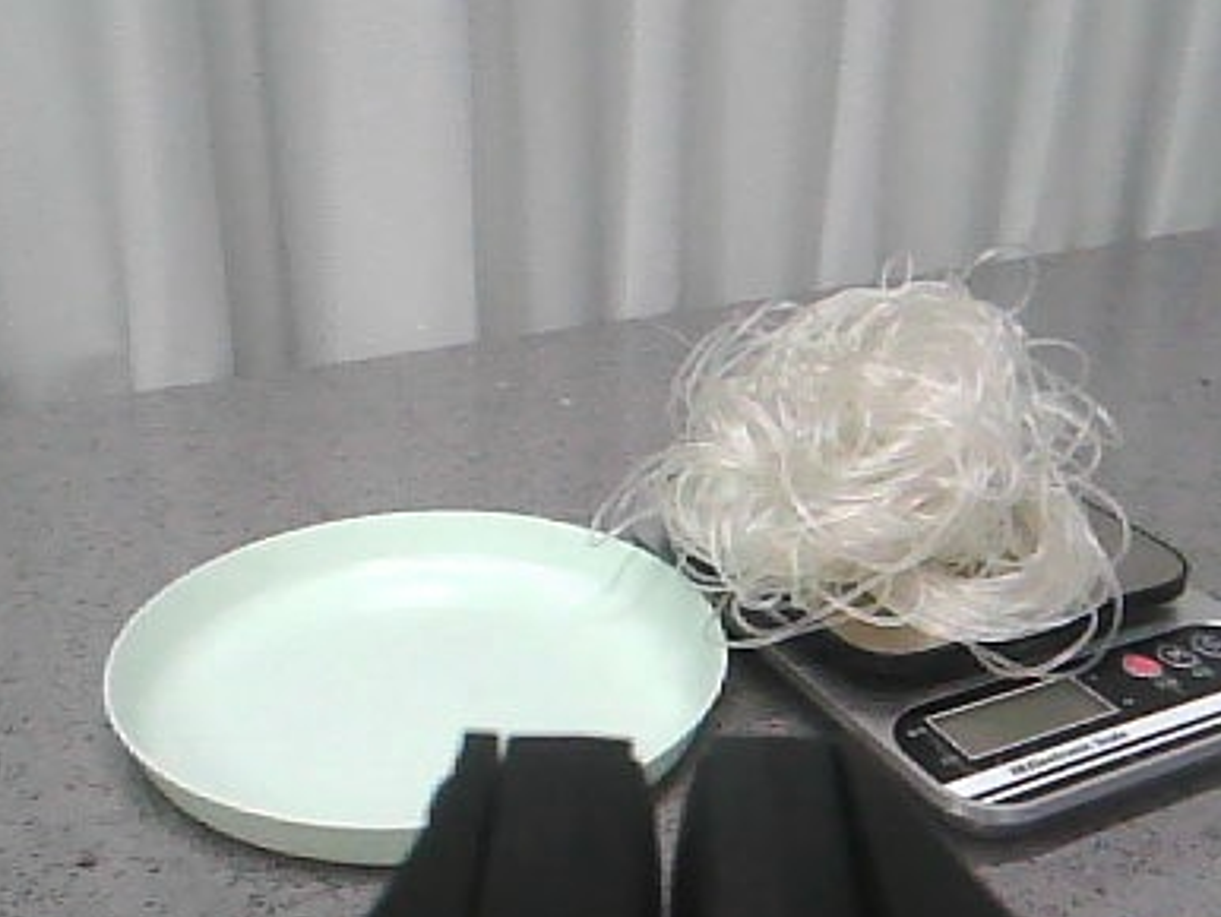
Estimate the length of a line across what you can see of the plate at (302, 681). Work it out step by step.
Actual span ≈ 17.7 cm
Edges: (140, 761), (691, 585)
Apparent span = sqrt((691 - 140)^2 + (761 - 585)^2) = 578 px
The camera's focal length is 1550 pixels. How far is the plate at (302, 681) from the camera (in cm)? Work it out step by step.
Distance from the camera = focal length * actual span / apparent span = 1550 * 17.7 / 578 = 47.5 cm
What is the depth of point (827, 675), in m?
0.461
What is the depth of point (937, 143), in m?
0.930
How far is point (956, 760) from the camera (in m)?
0.420
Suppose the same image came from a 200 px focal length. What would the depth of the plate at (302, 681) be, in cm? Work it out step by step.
Distance from the camera = focal length * actual span / apparent span = 200 * 17.7 / 578 = 6.1 cm
